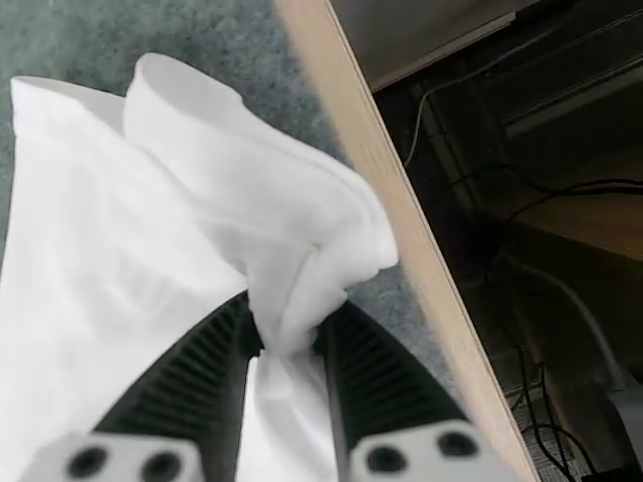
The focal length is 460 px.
<question>quick q: pixel (365, 420) under 5 centimetres from the cam?</question>
<answer>no</answer>
<question>how far is it pixel (173, 434) to pixel (560, 141)
(in centimetres)</question>
<answer>Around 91.0 centimetres, point to point.</answer>
<question>Distance from pixel (259, 321) to pixel (459, 132), in centimetres?</question>
<answer>The distance is about 83.0 centimetres.</answer>
<question>How far is pixel (358, 428) from me, looking through this camera, in centimetres?</question>
<answer>I'd say 8.5 centimetres.</answer>
<question>How far does pixel (459, 132) lie from the point of view of this shot, in centimetres?</question>
<answer>Roughly 87.2 centimetres.</answer>
